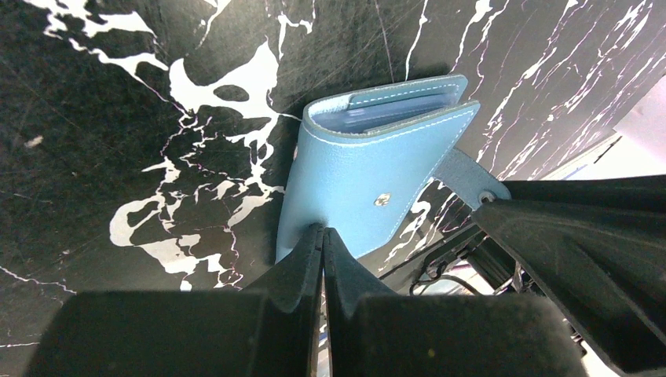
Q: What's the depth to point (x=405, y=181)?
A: Close to 15.0 centimetres.
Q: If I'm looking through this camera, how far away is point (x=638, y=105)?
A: 46.6 centimetres from the camera.
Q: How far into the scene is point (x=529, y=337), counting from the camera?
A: I'd say 3.1 centimetres.
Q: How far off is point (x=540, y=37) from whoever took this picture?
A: I'd say 15.8 centimetres.
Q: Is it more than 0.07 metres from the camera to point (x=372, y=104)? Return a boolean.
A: True
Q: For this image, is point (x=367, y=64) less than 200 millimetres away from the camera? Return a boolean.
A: True
